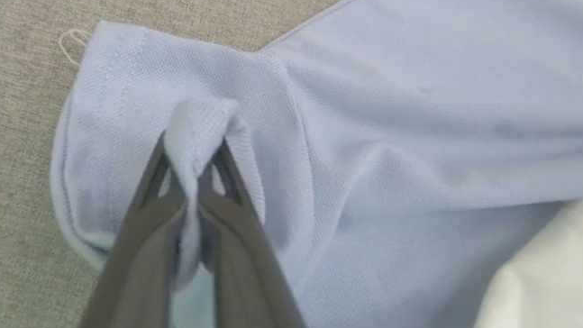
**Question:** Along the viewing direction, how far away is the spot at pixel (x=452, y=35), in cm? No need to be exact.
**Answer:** Maybe 23 centimetres.

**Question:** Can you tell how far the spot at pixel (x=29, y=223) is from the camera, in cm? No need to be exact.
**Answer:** Around 13 centimetres.

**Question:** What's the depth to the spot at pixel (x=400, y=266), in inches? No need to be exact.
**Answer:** Its depth is about 7 inches.

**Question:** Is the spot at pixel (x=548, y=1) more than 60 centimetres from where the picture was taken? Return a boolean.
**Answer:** False

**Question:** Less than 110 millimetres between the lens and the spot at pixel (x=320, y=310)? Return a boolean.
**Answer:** False

